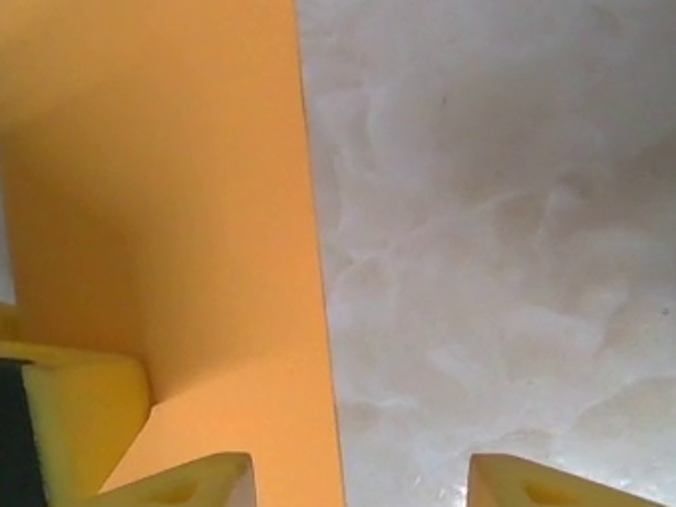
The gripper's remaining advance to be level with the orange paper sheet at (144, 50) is 11.2 cm.
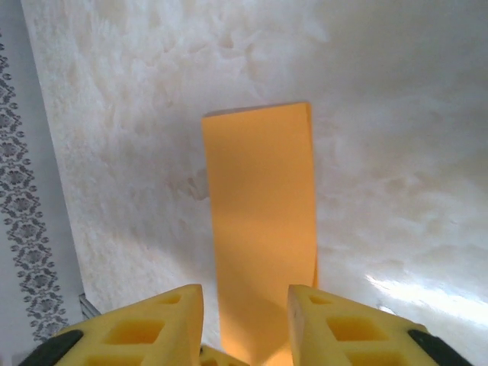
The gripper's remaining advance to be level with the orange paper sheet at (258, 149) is 11.8 cm.
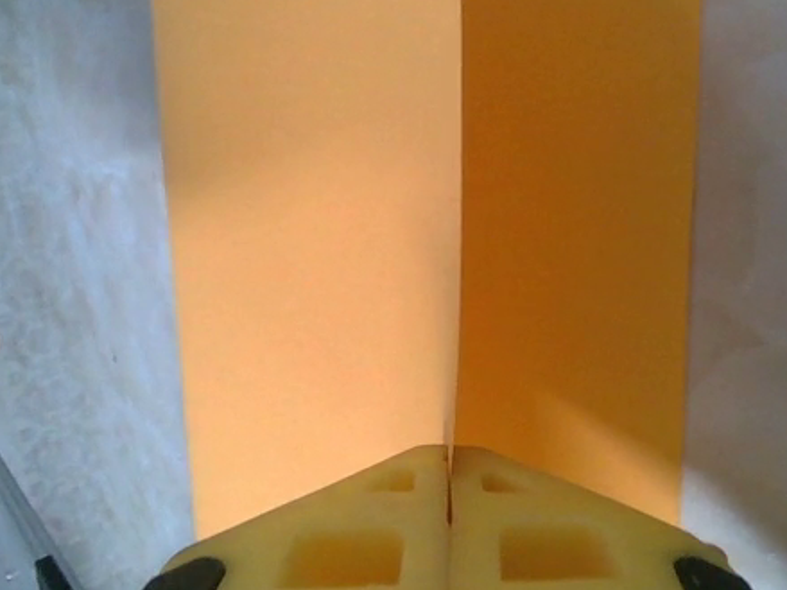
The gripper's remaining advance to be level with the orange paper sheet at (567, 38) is 2.4 cm.
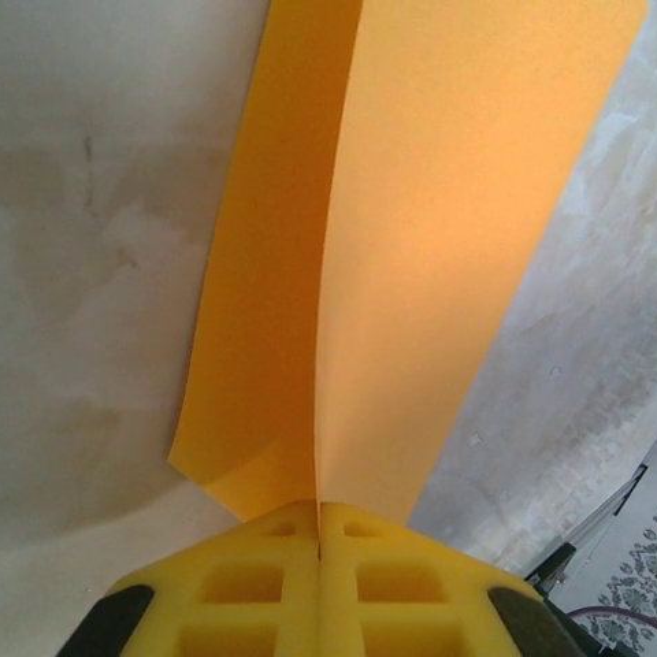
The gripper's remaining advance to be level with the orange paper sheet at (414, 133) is 2.7 cm.
